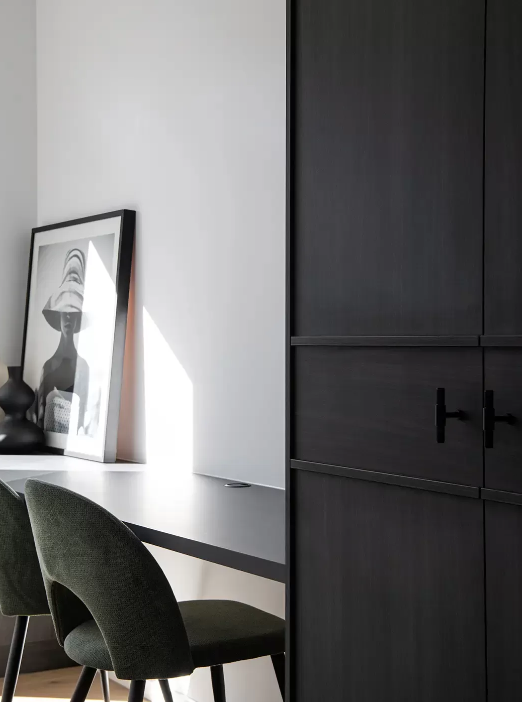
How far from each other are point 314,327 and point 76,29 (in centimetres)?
272

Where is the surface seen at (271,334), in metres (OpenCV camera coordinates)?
(0.03, -0.05, 2.61)

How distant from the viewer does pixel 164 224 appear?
313 centimetres

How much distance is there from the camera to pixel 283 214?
2556 mm

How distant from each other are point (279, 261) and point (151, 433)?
37.7 inches

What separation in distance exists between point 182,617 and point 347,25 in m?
1.43

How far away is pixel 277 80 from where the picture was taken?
101 inches

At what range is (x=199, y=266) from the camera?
2946 mm

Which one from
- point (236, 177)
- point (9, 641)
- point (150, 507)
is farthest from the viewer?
point (9, 641)

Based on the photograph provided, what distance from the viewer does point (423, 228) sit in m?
1.32

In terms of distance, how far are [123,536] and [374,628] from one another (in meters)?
0.63

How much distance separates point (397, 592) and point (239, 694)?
1.56 metres

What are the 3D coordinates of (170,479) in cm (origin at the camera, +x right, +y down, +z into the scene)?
(-29, 42, 284)

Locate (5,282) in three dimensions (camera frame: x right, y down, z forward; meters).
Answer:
(-1.15, -0.31, 3.98)

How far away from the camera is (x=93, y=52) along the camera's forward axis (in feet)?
11.8

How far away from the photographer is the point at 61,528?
1.88 m

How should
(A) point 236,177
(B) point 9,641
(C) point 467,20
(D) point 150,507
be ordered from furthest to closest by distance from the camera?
(B) point 9,641
(A) point 236,177
(D) point 150,507
(C) point 467,20

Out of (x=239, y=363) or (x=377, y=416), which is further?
(x=239, y=363)

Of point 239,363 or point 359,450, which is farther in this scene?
point 239,363

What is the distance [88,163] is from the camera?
3.64 m

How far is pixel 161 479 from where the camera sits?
2.84 metres

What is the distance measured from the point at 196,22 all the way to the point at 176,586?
1.93 metres

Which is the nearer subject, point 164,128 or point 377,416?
point 377,416
